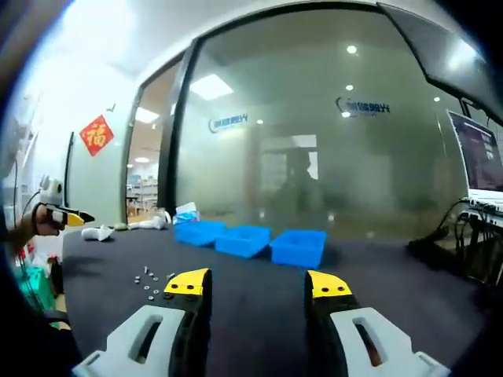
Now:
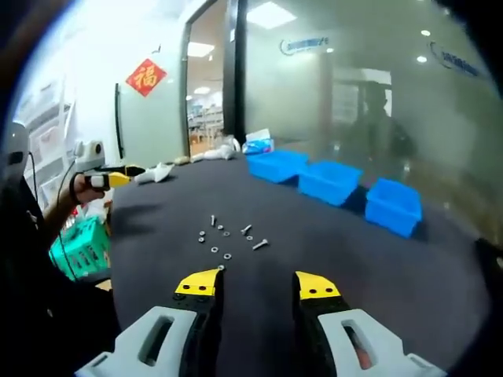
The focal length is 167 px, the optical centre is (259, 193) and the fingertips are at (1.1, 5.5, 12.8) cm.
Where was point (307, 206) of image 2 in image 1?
[223, 260]
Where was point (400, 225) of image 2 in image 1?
[306, 260]
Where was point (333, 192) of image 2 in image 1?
[245, 248]
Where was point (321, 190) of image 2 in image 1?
[234, 247]
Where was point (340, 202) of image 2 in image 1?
[251, 254]
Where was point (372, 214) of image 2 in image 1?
[278, 257]
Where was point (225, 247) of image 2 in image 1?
[154, 286]
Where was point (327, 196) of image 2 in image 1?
[239, 251]
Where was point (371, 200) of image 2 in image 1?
[275, 247]
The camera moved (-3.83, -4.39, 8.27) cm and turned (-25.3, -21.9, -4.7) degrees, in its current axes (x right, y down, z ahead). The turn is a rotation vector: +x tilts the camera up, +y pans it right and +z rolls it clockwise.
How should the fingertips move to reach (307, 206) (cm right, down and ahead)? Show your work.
Same point in image 1: (223, 260)
Lens distortion: too large to triangulate
Depth by eye ≈ 32.5 cm
Right of the camera ≈ 9.6 cm
Down from the camera ≈ 2.7 cm
Offset = (right, down, depth) - fingertips = (9.6, 2.7, 32.5) - (1.1, 5.5, 12.8) = (8.5, -2.8, 19.7) cm
Between the fingers? no
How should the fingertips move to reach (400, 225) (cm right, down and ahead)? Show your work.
Same point in image 1: (306, 260)
Lens distortion: too large to triangulate
Depth by eye ≈ 21.9 cm
Right of the camera ≈ 25.6 cm
Down from the camera ≈ 5.7 cm
Offset = (right, down, depth) - fingertips = (25.6, 5.7, 21.9) - (1.1, 5.5, 12.8) = (24.5, 0.2, 9.1) cm
Between the fingers? no
